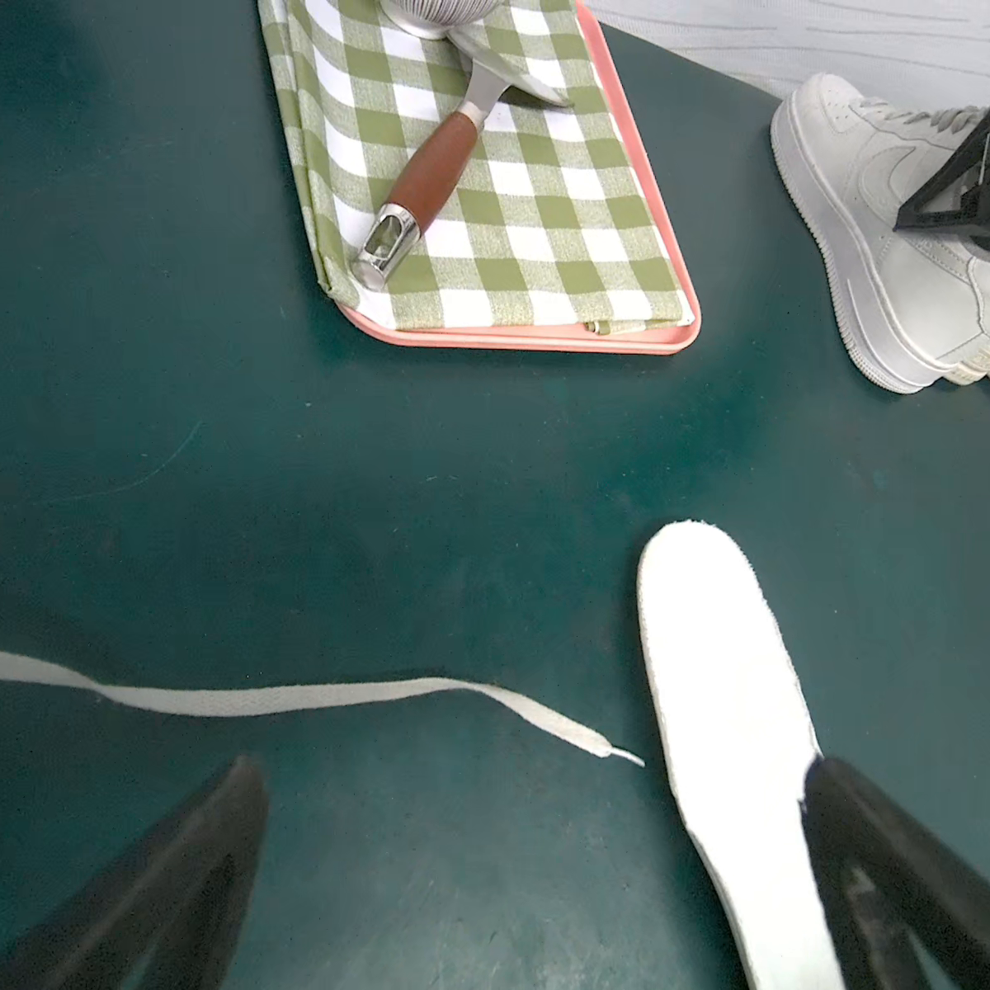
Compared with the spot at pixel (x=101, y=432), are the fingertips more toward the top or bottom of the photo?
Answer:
The fingertips are nearer the bottom of the photo than the spot at pixel (x=101, y=432).
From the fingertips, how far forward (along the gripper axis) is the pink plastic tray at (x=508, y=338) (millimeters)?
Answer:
212 mm forward.
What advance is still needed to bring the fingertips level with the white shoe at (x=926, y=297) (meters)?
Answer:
Approx. 0.31 m.
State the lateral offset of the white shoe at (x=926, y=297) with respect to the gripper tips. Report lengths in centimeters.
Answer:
26 cm right, roughly.
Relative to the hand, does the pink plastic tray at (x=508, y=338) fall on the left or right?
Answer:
My answer: left.
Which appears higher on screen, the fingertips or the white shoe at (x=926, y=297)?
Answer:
In the photo, the white shoe at (x=926, y=297) appears higher than the fingertips.
